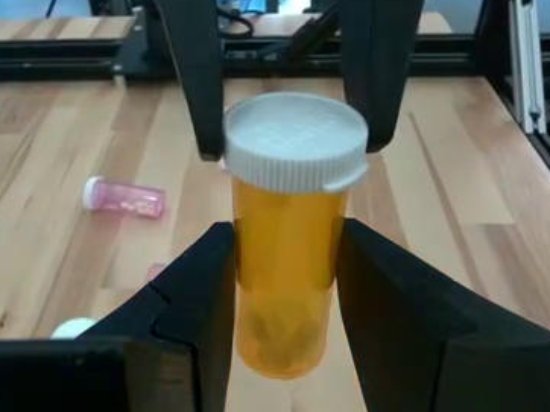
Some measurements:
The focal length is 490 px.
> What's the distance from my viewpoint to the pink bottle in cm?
39.8
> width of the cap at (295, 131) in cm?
2.4
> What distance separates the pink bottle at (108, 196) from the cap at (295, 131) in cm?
33.4
